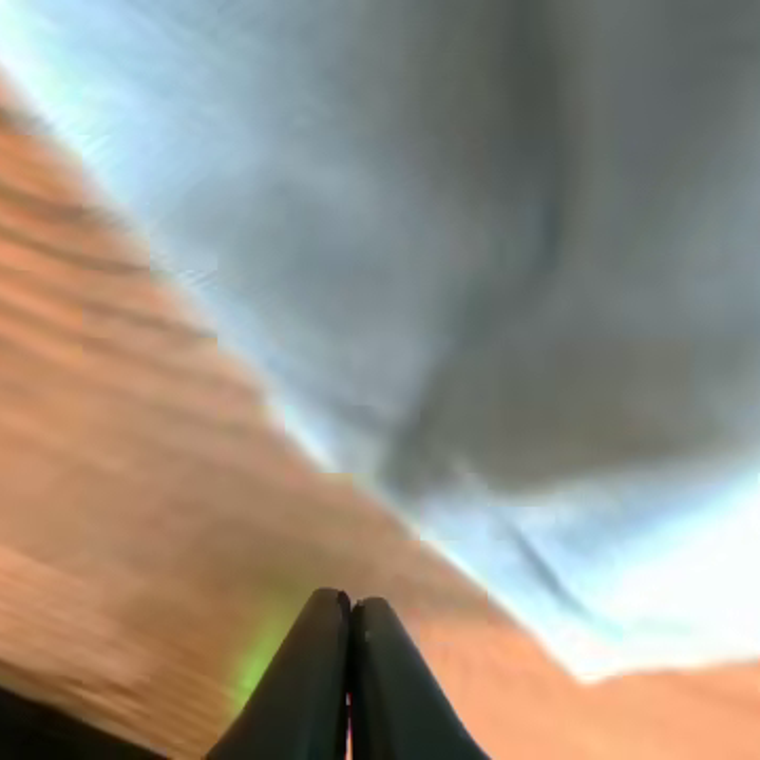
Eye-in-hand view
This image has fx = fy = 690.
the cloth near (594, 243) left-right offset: Right 2.6 cm
